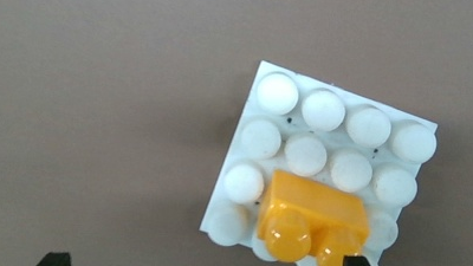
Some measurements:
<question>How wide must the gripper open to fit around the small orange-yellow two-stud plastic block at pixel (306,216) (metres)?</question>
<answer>0.064 metres.</answer>
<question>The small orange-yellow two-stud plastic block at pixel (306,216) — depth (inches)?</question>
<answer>10.7 inches.</answer>
